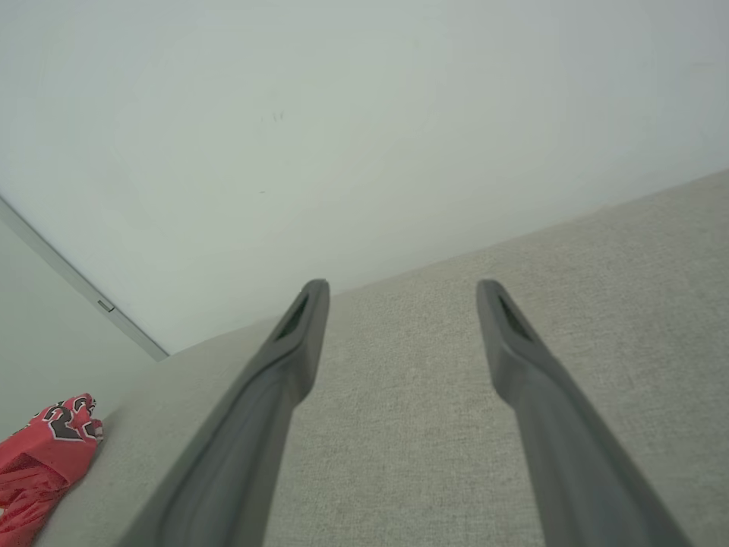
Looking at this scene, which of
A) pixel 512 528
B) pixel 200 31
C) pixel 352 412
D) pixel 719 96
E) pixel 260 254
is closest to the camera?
pixel 512 528

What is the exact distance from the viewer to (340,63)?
520mm

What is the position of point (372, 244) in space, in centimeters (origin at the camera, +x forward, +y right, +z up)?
(67.0, 1.5, 5.3)

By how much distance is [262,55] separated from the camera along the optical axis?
0.542 meters

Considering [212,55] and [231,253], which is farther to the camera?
[231,253]

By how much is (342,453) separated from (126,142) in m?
0.673

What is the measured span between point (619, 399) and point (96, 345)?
3.361 feet

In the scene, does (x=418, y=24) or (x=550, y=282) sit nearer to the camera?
(x=550, y=282)

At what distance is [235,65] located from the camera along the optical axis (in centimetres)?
55.9

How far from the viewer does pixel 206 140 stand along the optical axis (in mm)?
640

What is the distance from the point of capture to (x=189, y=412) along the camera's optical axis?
0.465 metres

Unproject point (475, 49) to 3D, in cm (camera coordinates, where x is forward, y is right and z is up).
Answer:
(46.7, 14.5, 29.4)

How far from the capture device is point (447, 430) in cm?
25.8

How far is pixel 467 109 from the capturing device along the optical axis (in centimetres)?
50.8

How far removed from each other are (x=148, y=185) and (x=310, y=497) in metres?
0.664

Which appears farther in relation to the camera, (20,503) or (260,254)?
(260,254)

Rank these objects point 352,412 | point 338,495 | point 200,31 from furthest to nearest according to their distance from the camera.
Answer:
point 200,31
point 352,412
point 338,495

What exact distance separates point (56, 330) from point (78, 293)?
0.095 meters

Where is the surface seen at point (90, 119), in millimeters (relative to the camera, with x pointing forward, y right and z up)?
(671, -479, 270)

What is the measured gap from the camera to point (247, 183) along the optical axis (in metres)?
0.665

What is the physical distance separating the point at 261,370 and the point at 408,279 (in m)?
0.403

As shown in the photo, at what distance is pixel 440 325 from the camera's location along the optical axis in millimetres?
353

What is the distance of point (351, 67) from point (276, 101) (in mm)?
131
